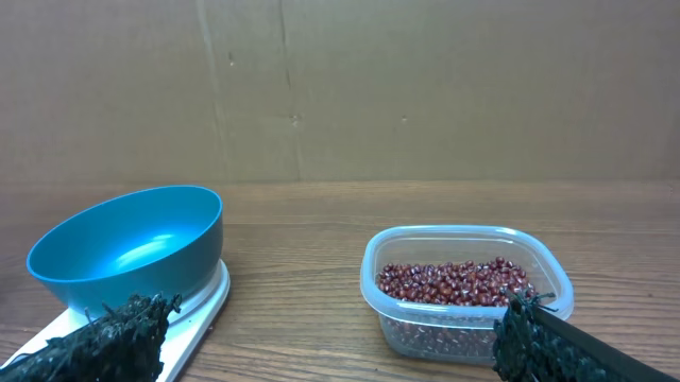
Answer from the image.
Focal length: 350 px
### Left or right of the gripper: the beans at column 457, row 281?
right

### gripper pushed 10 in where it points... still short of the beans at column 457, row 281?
no

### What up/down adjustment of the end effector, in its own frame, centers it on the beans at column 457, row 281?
5.3 in down

